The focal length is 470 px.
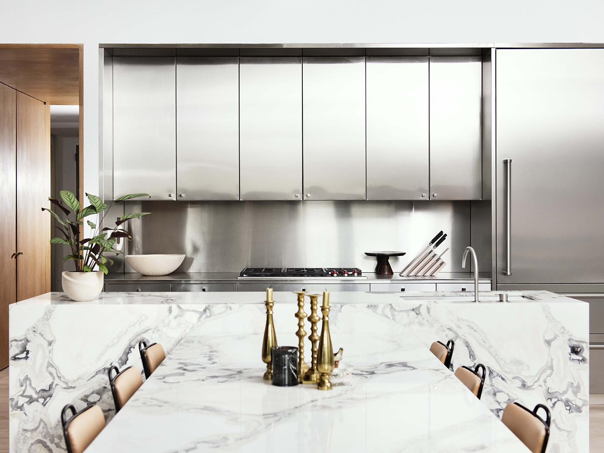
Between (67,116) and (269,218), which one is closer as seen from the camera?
(269,218)

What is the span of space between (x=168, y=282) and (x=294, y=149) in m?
1.45

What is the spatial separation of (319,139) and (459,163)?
3.77ft

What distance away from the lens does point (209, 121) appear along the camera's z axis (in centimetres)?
384

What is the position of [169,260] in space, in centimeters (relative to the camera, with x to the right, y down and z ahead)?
(-108, 28, 385)

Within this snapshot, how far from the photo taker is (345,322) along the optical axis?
2.32 m

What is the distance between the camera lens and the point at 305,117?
152 inches

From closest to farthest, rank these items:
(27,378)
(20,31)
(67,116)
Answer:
(27,378)
(20,31)
(67,116)

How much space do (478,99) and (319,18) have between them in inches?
56.6

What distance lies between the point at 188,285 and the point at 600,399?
322 cm

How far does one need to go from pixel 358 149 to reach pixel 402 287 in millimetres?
1160

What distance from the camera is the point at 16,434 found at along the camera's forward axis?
7.39ft

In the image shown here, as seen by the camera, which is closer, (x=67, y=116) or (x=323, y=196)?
(x=323, y=196)

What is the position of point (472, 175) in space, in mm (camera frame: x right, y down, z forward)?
(1390, -415, 3891)

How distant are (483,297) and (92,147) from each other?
2931 millimetres

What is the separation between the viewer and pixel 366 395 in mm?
1336

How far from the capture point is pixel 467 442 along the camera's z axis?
104 centimetres

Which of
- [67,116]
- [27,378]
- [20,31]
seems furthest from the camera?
[67,116]

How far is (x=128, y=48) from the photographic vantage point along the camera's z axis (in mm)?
3632

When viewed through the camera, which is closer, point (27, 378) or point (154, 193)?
point (27, 378)

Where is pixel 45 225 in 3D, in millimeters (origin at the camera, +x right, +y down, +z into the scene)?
(-2670, -11, 4891)

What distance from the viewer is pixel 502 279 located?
3.66 metres

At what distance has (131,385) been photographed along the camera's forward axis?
165 cm
